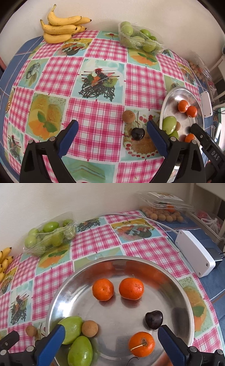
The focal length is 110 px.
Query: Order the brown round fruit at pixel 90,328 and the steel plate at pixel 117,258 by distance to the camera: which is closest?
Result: brown round fruit
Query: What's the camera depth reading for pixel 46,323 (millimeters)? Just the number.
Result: 151
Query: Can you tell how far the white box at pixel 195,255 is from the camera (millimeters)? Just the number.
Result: 192
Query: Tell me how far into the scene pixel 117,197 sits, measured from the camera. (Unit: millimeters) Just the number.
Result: 345
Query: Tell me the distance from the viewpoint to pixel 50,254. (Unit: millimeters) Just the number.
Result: 300
